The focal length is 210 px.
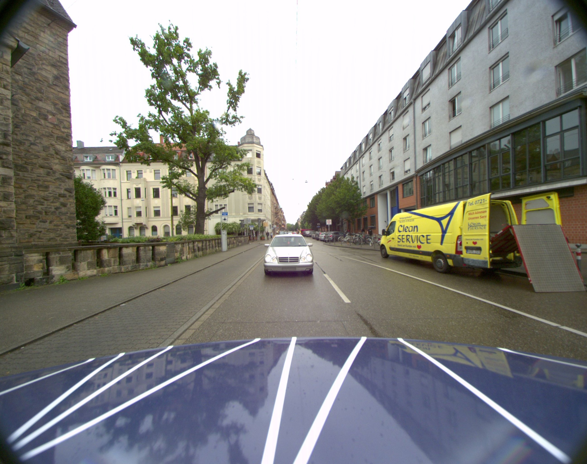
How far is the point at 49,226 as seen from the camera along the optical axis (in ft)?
27.1

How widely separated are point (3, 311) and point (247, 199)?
3616 centimetres

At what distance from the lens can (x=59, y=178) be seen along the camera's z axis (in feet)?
28.3

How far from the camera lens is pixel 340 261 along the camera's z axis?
11.1 metres

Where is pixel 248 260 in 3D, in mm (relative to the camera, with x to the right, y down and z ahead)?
(-2659, 1547, 11999)

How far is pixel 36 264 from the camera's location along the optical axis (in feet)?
19.3

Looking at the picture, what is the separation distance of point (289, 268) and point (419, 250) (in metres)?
5.44

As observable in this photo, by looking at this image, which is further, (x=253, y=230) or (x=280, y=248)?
(x=253, y=230)

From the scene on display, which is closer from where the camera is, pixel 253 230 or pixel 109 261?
pixel 109 261

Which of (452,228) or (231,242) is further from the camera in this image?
(231,242)

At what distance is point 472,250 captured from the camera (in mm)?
5917

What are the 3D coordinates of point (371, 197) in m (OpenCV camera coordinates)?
(13.36, -6.47, 36.05)

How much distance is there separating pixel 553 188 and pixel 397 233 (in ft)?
28.3

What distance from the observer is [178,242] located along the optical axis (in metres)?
11.7

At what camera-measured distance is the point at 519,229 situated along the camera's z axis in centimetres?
649

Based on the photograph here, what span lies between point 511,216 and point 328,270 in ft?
20.4

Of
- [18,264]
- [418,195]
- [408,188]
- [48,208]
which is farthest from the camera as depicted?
[408,188]

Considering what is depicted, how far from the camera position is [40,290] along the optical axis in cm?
594

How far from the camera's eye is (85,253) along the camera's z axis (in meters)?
6.81

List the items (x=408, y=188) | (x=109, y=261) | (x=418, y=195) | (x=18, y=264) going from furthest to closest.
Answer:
(x=408, y=188), (x=418, y=195), (x=109, y=261), (x=18, y=264)

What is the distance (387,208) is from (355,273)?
92.6 ft

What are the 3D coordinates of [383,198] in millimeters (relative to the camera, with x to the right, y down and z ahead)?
(14387, -5841, 33551)

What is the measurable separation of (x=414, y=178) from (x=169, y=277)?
2534 cm
